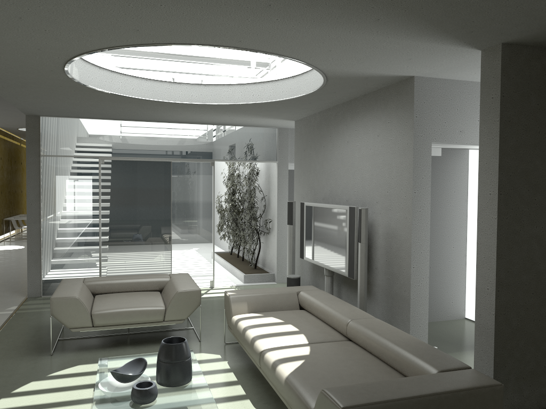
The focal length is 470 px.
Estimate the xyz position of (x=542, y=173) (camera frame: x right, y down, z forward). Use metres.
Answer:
(2.00, -0.23, 3.51)

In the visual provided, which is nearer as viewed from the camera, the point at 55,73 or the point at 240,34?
the point at 240,34

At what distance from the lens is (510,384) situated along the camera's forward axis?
349 cm

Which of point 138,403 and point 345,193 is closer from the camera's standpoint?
point 138,403

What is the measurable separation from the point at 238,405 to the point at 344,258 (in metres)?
2.14

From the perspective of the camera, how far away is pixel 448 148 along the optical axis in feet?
15.4

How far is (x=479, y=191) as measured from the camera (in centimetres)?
357

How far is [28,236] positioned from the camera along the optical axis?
23.0 ft

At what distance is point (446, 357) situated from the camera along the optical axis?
3.02 m

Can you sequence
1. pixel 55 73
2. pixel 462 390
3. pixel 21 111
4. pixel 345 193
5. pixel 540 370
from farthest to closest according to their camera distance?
pixel 21 111 > pixel 345 193 > pixel 55 73 > pixel 540 370 > pixel 462 390

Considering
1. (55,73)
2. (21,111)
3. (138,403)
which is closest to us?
(138,403)

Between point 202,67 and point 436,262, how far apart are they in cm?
321

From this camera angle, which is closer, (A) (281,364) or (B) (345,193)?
(A) (281,364)

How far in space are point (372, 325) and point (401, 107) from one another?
211 cm

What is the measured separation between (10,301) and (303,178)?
180 inches

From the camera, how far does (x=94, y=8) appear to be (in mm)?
2758

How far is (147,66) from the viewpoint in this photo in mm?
5171

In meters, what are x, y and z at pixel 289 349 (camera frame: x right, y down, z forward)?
(0.12, 1.11, 3.62)

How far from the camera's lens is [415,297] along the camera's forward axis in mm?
4433

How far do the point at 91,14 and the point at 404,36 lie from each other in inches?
79.6

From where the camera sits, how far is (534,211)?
3496mm

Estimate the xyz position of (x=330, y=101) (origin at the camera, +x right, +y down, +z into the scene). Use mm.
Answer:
(692, -1234, 5658)

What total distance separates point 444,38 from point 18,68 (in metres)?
3.56
